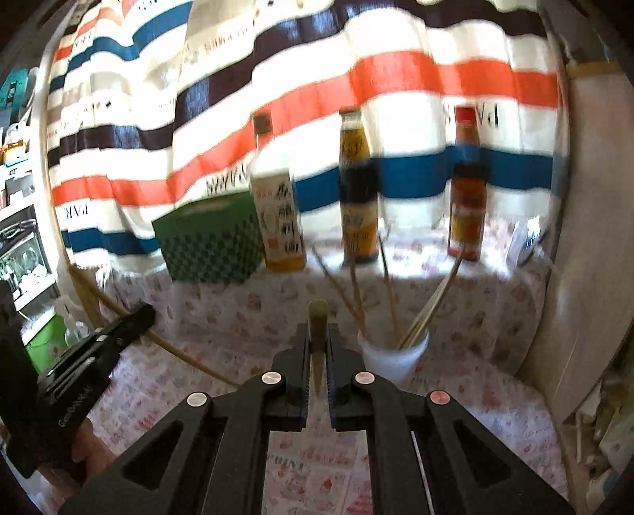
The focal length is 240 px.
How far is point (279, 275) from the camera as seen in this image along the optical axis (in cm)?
39.5

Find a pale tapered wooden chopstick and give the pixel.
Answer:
[318,329]

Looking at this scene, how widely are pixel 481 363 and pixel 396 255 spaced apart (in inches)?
9.95

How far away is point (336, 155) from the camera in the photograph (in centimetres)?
34.5

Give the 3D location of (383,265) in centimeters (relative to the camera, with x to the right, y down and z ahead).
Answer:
(10.3, -0.2, 36.9)

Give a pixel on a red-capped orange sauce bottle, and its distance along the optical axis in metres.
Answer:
[468, 190], 0.306 metres

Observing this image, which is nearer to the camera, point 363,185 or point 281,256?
point 363,185

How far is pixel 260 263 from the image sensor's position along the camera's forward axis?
431 mm

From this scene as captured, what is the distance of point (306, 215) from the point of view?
408mm

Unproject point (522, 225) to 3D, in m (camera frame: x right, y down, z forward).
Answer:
(0.338, -0.068, 0.290)

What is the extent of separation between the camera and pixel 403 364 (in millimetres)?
278

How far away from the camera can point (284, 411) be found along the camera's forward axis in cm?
6.8

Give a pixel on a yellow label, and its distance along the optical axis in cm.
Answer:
[355, 146], 30.9 cm

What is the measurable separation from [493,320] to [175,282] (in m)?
0.607

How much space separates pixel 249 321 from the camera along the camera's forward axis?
0.438 metres

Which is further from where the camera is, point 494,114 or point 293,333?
point 293,333

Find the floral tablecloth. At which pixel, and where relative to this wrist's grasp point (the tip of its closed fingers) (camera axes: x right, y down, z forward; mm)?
(238, 317), offset (-151, 59, 310)

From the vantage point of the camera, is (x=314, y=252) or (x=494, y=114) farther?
(x=314, y=252)

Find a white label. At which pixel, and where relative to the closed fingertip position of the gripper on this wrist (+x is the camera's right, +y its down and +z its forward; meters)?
(277, 210), offset (-0.060, -0.121, 0.224)

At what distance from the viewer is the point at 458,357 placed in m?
0.354

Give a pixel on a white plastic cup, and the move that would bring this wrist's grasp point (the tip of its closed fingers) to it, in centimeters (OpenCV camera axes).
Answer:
(392, 357), offset (9.1, 7.3, 14.4)

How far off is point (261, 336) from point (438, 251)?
14.43 inches

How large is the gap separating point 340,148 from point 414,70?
6.27 inches
